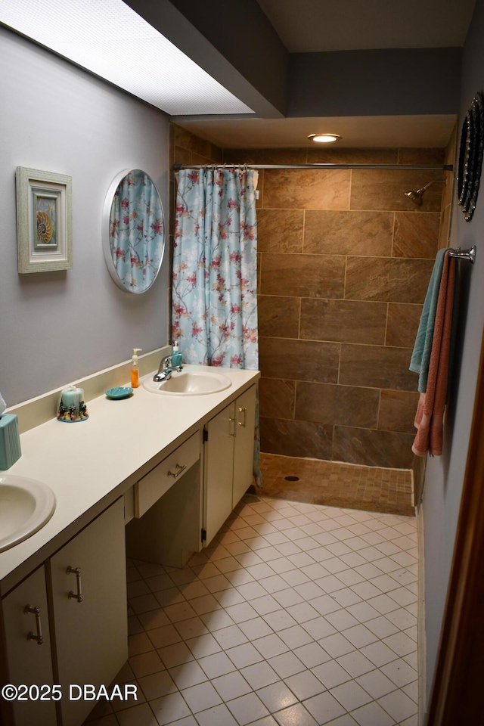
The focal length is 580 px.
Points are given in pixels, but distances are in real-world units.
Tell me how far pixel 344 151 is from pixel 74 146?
196 cm

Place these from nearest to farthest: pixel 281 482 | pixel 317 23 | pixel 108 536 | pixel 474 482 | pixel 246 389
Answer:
pixel 474 482 → pixel 108 536 → pixel 317 23 → pixel 246 389 → pixel 281 482

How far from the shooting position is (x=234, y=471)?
294cm

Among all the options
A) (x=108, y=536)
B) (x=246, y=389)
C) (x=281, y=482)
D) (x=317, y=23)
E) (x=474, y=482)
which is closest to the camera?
(x=474, y=482)

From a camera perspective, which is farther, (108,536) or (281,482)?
(281,482)

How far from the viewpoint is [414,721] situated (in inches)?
72.0

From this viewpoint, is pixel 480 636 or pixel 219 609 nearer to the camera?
pixel 480 636

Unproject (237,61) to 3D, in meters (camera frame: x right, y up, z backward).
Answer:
(-0.01, 1.06, -2.01)

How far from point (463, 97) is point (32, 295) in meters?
1.93

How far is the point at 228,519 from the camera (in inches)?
121

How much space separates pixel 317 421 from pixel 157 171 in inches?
77.3

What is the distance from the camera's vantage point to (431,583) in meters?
2.06

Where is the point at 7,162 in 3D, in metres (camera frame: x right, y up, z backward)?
(-0.77, 0.66, -1.89)

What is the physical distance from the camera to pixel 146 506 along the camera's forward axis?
1925 millimetres

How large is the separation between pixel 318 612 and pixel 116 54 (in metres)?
2.27

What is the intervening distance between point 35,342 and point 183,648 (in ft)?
4.08

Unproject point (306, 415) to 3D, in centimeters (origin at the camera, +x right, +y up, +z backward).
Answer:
(45, -36, -397)

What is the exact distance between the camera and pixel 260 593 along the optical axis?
8.07ft

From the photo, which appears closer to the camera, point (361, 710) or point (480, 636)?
point (480, 636)

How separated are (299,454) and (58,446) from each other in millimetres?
2357

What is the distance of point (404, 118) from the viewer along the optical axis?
8.95ft

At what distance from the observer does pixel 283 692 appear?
1.93 meters

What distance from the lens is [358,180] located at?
3.60 meters
